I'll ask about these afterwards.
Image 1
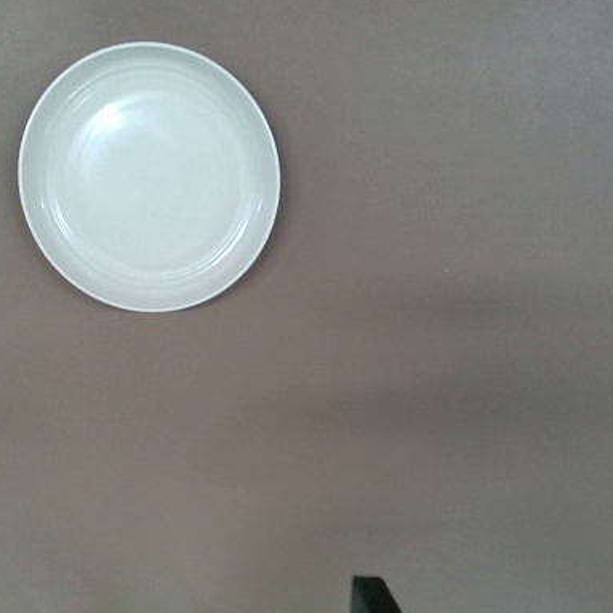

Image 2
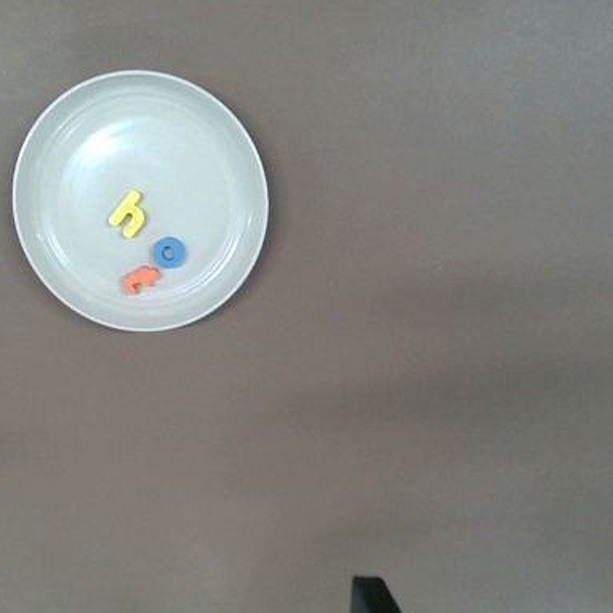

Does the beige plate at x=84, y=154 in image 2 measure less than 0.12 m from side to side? No.
